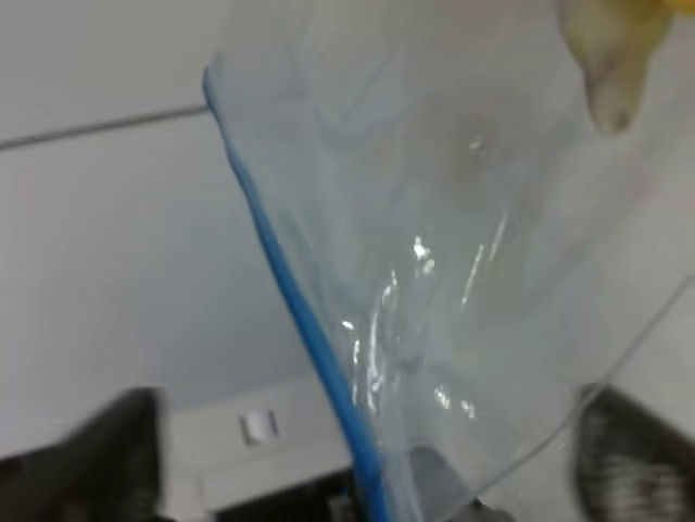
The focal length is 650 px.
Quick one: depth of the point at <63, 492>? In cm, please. about 9.7 centimetres
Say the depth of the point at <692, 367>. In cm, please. about 26.0 centimetres
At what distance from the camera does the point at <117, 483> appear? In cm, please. about 10.9 centimetres
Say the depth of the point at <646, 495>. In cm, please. about 10.9 centimetres
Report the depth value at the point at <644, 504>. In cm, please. about 10.9 centimetres
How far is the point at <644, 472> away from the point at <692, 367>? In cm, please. about 17.4 centimetres
